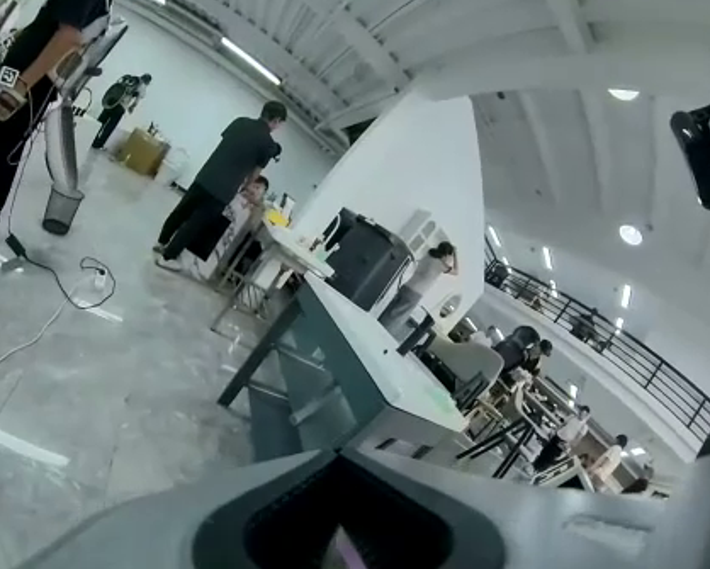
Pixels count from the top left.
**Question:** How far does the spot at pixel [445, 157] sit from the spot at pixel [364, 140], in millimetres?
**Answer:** Roughly 1892 millimetres in a straight line.

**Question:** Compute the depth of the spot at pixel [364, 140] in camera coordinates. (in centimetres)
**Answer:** Its depth is about 217.6 centimetres.

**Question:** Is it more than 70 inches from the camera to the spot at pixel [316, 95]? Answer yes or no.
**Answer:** yes

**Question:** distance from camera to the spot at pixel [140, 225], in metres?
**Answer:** I'd say 1.992 metres.

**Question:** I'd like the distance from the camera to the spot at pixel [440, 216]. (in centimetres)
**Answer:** I'd say 391.8 centimetres.

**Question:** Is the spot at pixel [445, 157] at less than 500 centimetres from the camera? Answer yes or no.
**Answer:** yes

